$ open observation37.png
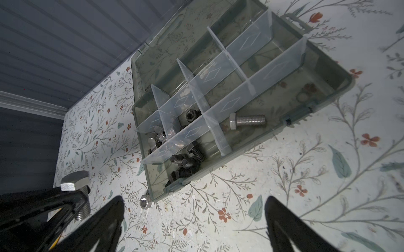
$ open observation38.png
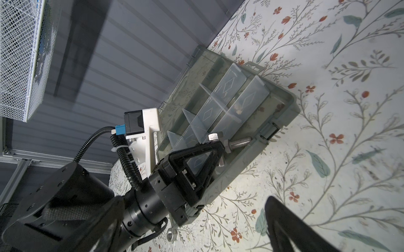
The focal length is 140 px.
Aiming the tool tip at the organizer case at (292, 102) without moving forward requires 12.8 centimetres to the right and 2.7 centimetres up.
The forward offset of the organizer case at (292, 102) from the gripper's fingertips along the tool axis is 11.2 centimetres.
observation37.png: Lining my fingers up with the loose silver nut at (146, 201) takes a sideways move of 9.8 centimetres to the left.
